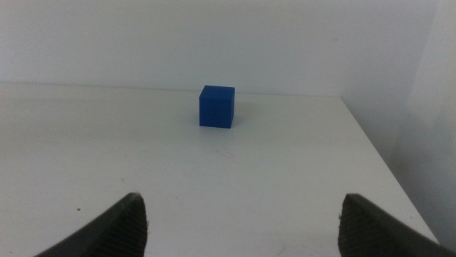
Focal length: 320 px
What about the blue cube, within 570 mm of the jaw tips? Yes
